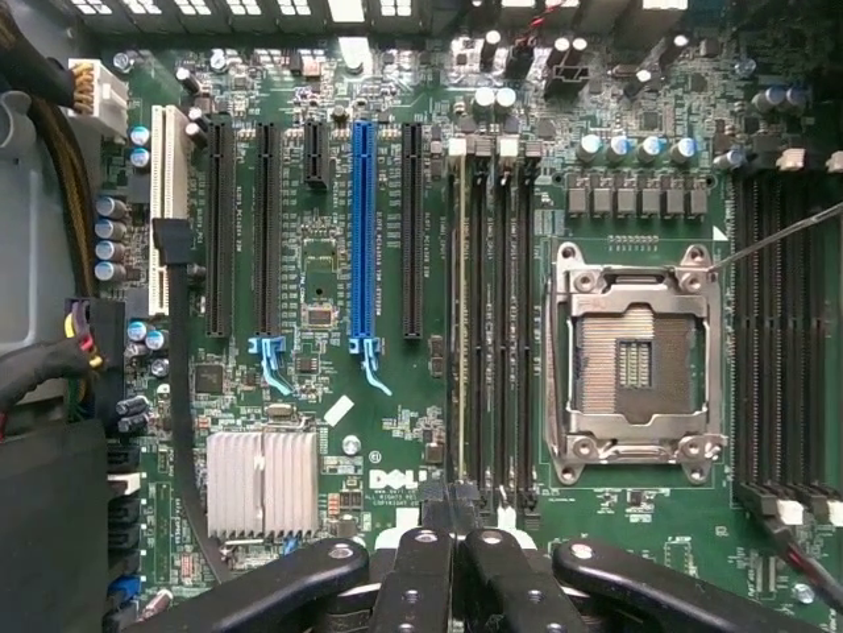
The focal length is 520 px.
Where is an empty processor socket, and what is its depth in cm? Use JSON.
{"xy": [639, 358], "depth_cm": 22.2}
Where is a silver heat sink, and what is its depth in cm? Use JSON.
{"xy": [261, 482], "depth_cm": 21.5}
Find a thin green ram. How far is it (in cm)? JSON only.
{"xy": [462, 330], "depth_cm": 22.0}
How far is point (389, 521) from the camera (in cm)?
22.3
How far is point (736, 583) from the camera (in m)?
0.224
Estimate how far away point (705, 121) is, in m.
0.226
